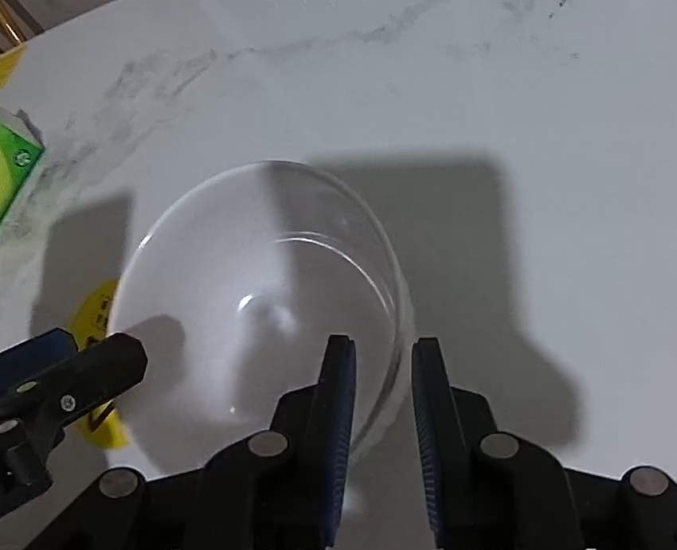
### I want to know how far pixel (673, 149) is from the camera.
about 16.5 centimeters

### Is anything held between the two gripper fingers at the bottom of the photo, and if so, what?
The fingers look open around the container's rim, and it isn't clear whether they are touching it.

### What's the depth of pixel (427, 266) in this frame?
about 19.7 centimeters

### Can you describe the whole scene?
A clear, round, bowl-like container sits on a pale, marble-patterned surface, with black gripper parts reaching in from the bottom and lower left. A yellow item shows beside the container, and part of a green and yellow item is at the left edge. Soft shadows fall across the surface.

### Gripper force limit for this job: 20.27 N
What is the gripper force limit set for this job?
20.27 N

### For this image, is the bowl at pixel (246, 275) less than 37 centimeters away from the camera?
yes

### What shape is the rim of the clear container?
The rim is round.

